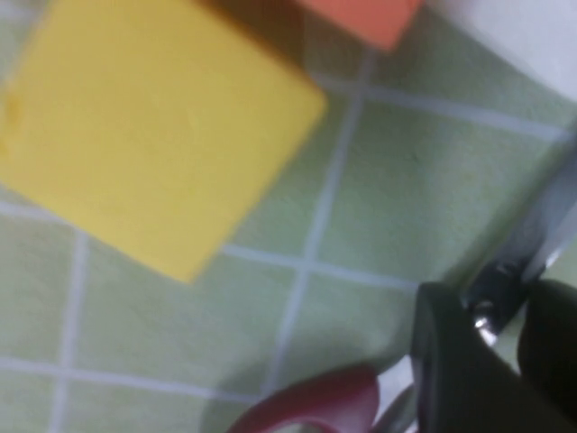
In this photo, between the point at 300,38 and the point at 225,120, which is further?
the point at 300,38

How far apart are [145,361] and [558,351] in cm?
8.9

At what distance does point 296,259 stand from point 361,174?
0.076ft

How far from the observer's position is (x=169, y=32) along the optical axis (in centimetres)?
6.8

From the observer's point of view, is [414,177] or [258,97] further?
[414,177]

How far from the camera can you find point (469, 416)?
0.069m

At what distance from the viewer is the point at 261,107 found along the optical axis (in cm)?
6.9

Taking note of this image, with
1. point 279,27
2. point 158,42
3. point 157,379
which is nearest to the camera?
point 158,42

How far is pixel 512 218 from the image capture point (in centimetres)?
11.2

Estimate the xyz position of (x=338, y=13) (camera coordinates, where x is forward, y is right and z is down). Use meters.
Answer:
(0.064, 0.007, -0.025)

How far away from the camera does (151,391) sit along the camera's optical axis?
134 millimetres

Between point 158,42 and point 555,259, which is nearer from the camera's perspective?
point 158,42

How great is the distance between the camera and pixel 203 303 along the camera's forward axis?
0.124m

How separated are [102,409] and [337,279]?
0.224 ft

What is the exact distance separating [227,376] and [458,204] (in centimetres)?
6.6

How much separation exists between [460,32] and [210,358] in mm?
88

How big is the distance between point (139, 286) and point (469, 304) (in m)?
0.072

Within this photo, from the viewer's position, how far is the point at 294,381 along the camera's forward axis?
5.09 inches

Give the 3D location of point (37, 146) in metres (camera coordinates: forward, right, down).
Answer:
(0.073, -0.032, -0.010)

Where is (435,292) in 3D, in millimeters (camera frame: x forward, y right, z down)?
(115, 33, 15)

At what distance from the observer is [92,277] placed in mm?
121

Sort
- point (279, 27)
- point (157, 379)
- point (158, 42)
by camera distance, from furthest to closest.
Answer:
1. point (157, 379)
2. point (279, 27)
3. point (158, 42)

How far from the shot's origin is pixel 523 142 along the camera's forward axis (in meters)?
0.106
